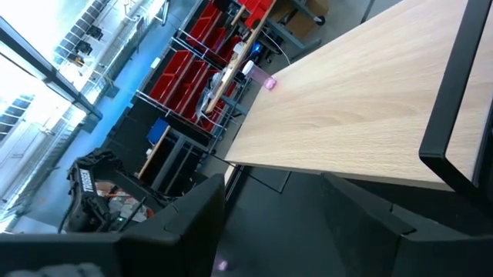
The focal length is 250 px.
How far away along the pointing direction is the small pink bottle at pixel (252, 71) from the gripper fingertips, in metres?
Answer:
0.368 metres.
